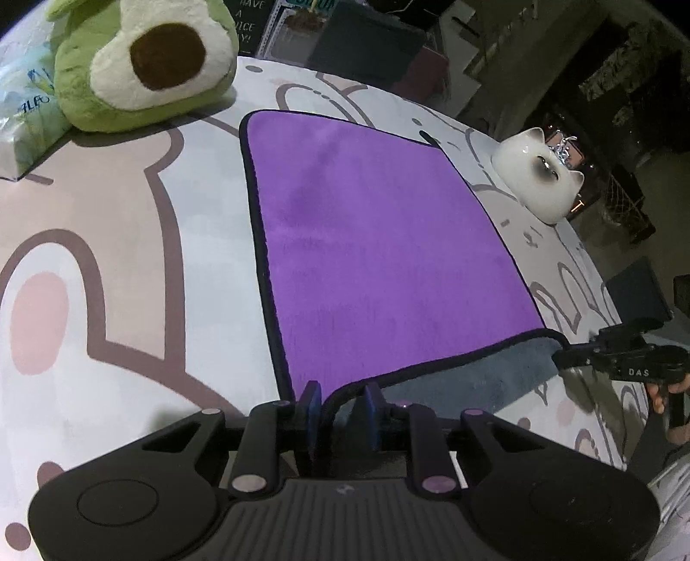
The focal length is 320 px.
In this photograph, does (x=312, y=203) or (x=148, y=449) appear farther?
(x=312, y=203)

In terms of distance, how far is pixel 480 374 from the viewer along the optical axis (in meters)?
0.209

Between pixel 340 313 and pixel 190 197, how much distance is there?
13.3 cm

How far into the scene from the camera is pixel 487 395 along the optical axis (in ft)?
0.671

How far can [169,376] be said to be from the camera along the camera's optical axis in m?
0.144

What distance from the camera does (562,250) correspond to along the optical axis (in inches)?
18.77

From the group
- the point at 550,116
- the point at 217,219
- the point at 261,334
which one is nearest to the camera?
the point at 261,334

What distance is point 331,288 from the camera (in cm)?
20.5

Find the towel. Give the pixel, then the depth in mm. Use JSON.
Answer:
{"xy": [380, 250], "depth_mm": 242}

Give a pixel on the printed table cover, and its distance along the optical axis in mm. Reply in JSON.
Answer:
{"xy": [108, 225], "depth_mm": 161}

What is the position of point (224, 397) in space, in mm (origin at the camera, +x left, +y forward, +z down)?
(61, 152, 41)

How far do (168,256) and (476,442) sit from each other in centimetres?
18.4

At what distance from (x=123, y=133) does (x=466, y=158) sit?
0.480 metres

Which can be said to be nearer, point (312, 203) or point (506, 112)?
point (312, 203)

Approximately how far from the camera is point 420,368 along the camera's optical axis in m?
0.193

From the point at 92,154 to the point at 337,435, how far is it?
0.901 ft

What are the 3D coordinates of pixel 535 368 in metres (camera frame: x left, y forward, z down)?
(-0.175, 0.255, 0.048)

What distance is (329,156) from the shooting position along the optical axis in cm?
27.7

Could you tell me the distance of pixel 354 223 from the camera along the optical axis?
24.4 centimetres

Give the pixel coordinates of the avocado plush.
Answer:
[142, 65]
